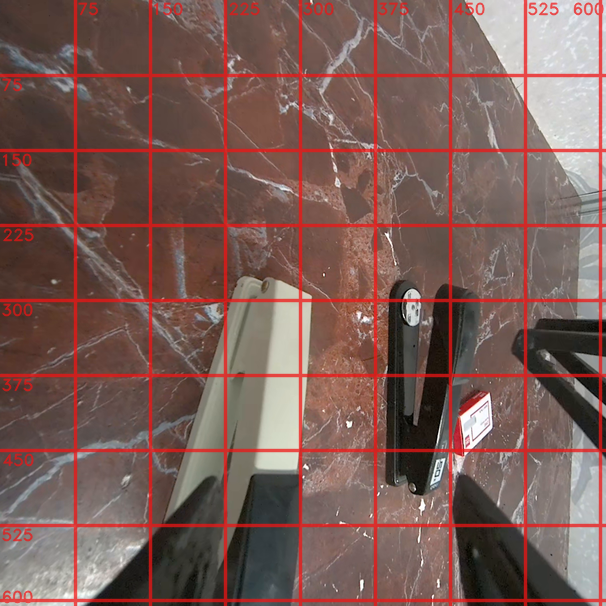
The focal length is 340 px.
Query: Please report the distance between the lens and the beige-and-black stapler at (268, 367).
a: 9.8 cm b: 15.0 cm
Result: b: 15.0 cm
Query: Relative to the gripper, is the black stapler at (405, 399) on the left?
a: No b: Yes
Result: a: No
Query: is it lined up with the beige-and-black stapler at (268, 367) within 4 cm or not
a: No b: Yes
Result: b: Yes
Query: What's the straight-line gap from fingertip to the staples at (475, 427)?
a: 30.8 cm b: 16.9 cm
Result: a: 30.8 cm
